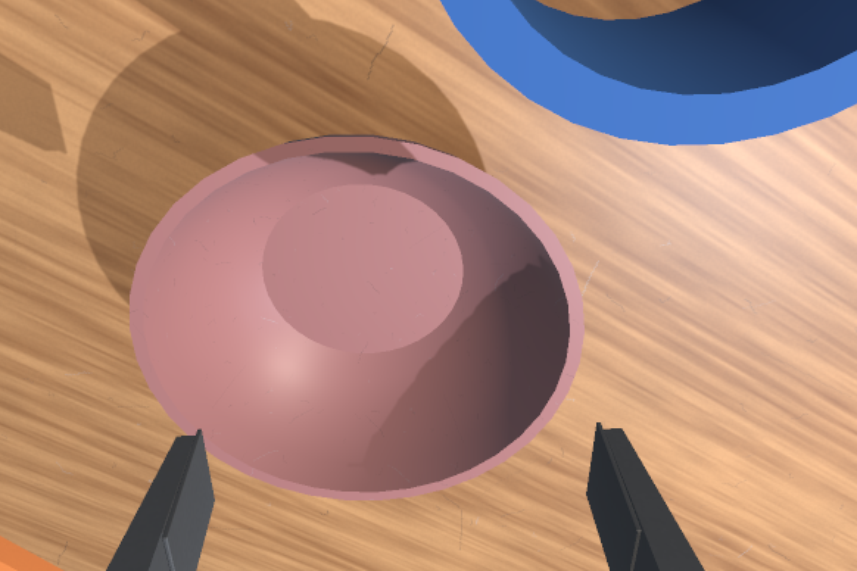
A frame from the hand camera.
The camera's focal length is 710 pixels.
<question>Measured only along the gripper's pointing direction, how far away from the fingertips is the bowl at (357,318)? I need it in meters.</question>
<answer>0.068</answer>
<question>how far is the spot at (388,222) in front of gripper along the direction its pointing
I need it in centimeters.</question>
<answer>6.7</answer>
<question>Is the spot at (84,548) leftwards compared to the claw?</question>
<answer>yes</answer>
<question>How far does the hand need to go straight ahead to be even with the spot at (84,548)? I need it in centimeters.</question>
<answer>7.7</answer>
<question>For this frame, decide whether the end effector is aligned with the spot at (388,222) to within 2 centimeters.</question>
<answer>yes</answer>
